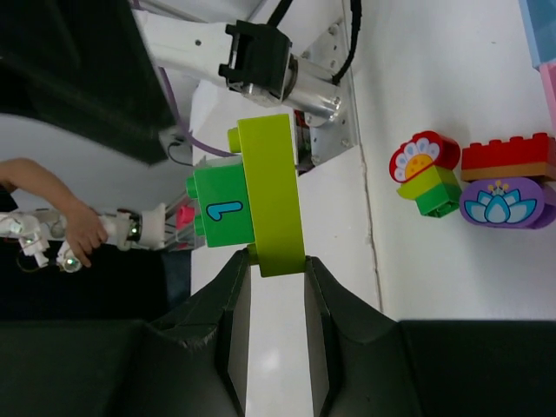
The z-distance from the camera to pixel (413, 140) is 339mm.
The real-world distance between pixel (336, 234) and pixel (59, 62) is approximately 375mm.
The depth gap between pixel (268, 268) and the farther pixel (155, 43) is 242mm.
Of pixel (336, 234) and pixel (59, 62), the more remote from the camera is pixel (336, 234).
From the viewpoint of this photo, pixel (420, 85) is 372mm away.
The camera depth at pixel (204, 245) is 822mm.
